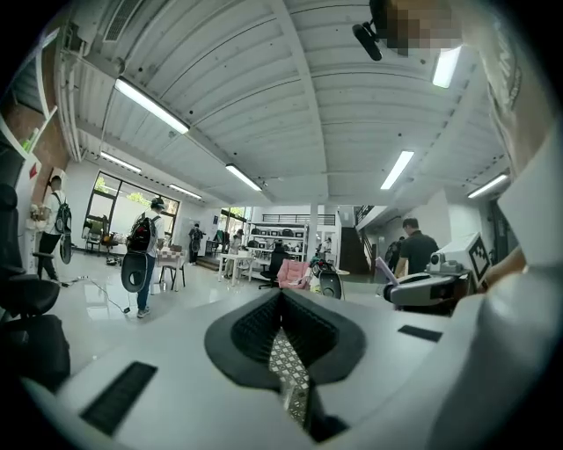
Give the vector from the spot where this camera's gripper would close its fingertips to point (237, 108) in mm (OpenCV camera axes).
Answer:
(-605, -1670, 1347)

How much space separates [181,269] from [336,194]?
4.49m

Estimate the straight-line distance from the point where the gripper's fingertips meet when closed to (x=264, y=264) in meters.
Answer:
3.64

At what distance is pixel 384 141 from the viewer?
1629mm

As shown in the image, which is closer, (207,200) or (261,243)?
(261,243)

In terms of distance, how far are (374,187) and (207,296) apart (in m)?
4.76

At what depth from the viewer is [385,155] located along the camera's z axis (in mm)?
1924

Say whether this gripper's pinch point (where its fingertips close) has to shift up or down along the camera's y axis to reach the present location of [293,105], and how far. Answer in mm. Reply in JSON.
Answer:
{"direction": "up", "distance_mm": 1610}

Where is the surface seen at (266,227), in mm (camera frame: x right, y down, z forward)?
(-474, 103, 4238)

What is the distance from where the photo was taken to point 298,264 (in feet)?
9.68

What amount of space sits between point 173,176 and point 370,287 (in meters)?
6.76

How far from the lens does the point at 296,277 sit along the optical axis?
275.8 centimetres

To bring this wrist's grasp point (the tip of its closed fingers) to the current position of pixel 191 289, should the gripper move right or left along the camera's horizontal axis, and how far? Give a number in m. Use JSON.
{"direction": "left", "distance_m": 1.926}

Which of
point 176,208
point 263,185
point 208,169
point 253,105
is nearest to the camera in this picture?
point 253,105

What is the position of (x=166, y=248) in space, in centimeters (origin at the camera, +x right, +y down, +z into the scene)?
(-214.4, 45.8, 202.4)

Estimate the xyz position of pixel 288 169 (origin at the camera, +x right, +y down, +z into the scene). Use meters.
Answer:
(0.185, -1.251, 2.886)

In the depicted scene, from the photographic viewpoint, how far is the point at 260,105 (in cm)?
142.5

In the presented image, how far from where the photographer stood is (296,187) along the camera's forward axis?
12.211 ft

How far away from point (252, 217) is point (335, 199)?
294.5 centimetres

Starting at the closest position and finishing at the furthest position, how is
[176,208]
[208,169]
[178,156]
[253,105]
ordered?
[253,105] < [178,156] < [208,169] < [176,208]

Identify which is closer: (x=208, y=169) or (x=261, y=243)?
(x=208, y=169)

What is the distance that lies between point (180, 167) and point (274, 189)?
8.902 feet

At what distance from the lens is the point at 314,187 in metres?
3.60

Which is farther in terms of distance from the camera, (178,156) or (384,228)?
(384,228)

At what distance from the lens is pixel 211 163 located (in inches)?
109.74

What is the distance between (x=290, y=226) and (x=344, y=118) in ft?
9.95

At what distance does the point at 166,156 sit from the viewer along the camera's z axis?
2382 millimetres
